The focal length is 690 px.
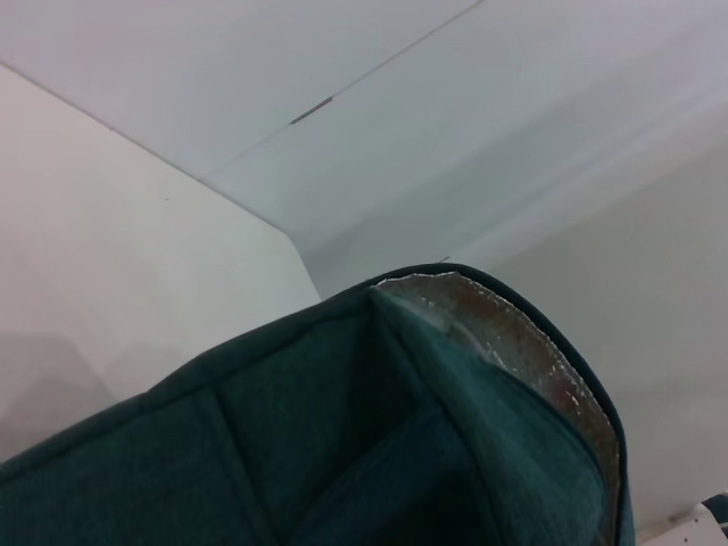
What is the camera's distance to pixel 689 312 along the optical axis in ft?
4.71

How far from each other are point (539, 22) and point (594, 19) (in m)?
0.08

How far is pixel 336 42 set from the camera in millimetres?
536

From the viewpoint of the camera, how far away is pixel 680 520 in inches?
57.49

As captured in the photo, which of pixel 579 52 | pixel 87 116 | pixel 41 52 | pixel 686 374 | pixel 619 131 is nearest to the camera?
pixel 41 52

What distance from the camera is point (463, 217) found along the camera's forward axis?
3.593 feet

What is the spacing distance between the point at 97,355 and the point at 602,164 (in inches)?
39.11

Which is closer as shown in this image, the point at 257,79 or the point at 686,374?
the point at 257,79

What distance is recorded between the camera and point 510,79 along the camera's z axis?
0.72m

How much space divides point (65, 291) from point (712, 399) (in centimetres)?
140.8

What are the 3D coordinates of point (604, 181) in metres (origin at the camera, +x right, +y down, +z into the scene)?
(0.451, -0.173, 1.273)

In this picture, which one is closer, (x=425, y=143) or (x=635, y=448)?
(x=425, y=143)

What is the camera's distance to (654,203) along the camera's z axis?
1.45m

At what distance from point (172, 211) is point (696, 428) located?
4.217 feet

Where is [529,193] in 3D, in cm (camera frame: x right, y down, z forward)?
(28.2, -13.4, 113.5)

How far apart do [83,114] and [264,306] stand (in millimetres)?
233

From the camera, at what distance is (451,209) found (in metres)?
1.03

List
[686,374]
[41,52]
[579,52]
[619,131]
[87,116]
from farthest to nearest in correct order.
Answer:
[686,374], [619,131], [579,52], [87,116], [41,52]

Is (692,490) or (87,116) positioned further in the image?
(692,490)

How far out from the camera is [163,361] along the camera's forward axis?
0.42m

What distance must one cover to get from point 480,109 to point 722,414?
1022 millimetres

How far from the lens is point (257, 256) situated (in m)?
0.69

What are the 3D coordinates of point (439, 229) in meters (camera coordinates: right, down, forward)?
(0.131, -0.074, 1.096)
